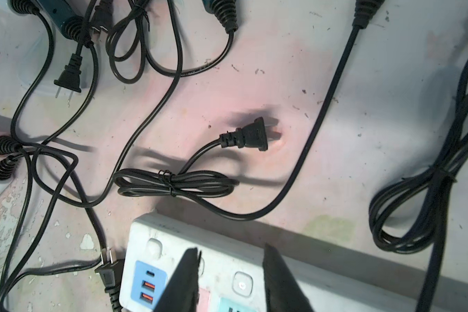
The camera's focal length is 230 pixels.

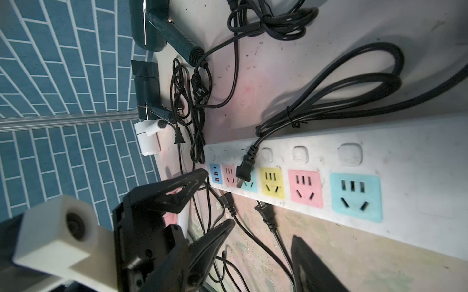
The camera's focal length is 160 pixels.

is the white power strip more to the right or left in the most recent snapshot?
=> right
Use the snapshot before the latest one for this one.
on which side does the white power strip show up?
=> right
